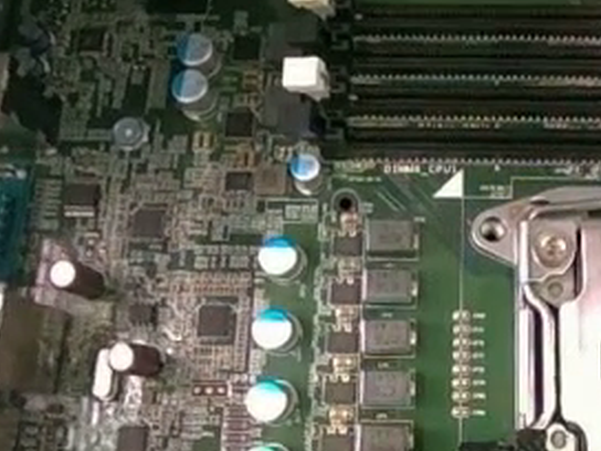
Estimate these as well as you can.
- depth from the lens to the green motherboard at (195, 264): 20 cm
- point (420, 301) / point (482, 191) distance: 3 cm
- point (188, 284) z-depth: 20 cm
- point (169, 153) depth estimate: 20 cm
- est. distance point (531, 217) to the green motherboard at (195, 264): 7 cm
